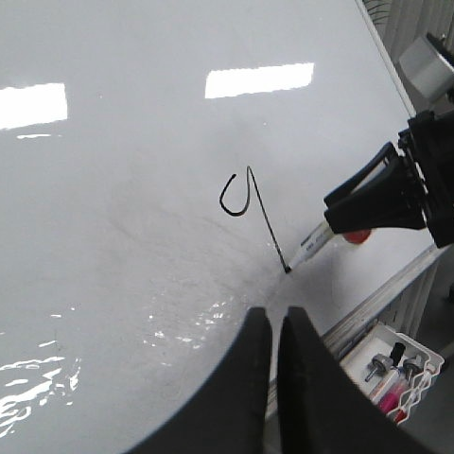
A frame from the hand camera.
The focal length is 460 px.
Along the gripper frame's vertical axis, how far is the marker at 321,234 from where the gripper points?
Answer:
9.6 centimetres down
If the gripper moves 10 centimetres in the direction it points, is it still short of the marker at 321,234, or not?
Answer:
Yes
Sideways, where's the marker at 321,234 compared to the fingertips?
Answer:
4.2 centimetres to the right
